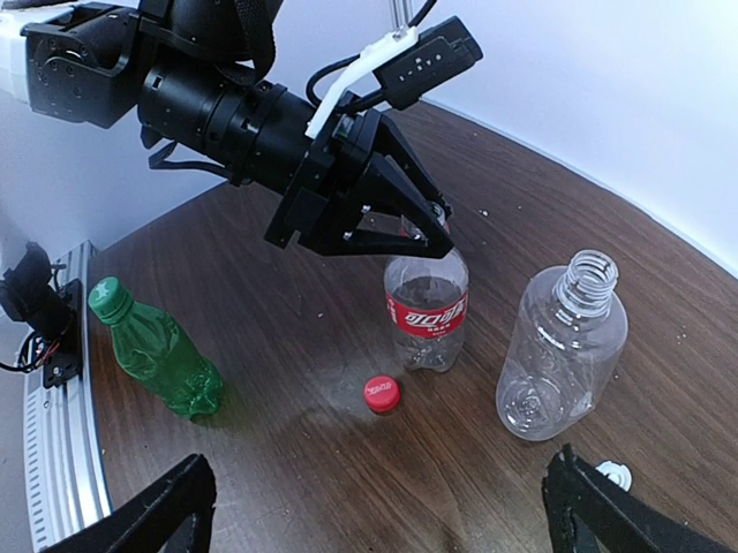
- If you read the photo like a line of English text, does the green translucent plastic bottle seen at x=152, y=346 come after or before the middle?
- before
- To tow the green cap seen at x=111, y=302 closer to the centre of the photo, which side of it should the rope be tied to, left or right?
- right
